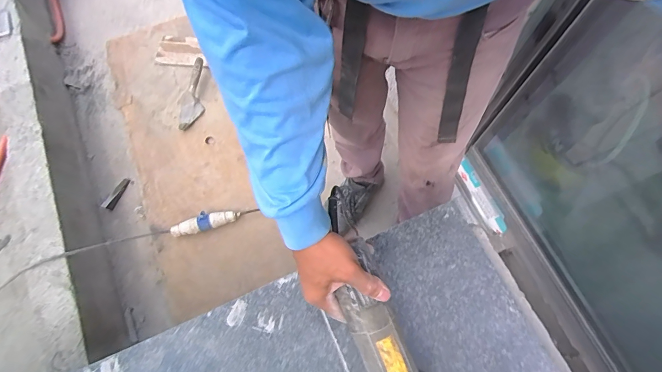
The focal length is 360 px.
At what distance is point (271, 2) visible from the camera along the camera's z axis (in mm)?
280

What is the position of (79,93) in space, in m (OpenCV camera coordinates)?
(-0.978, -0.362, 1.393)

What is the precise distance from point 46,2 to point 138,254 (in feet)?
3.761

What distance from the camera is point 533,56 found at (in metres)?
0.643

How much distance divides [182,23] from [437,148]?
1.284 metres

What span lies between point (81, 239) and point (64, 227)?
7.2 centimetres

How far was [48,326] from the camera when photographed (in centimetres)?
93.1

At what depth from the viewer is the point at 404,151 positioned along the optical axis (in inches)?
27.64

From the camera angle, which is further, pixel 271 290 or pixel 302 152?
pixel 271 290

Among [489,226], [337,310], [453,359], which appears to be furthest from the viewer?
[489,226]

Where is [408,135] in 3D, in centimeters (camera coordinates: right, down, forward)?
(14.6, -9.4, 66.9)

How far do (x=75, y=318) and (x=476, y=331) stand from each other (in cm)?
99.7

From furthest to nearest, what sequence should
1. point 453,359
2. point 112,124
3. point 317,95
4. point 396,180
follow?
point 112,124, point 396,180, point 453,359, point 317,95

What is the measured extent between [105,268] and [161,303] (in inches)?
8.03

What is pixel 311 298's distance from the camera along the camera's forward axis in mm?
408

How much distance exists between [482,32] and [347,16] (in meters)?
0.168

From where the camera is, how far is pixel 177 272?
113.1 centimetres

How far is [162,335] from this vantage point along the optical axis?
500 mm

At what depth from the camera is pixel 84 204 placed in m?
1.166

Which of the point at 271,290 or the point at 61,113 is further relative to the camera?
the point at 61,113

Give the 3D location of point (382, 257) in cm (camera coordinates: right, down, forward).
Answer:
(7.7, 10.6, 52.9)

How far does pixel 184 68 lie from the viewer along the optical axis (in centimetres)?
139.2

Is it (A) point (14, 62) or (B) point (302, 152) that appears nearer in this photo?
(B) point (302, 152)
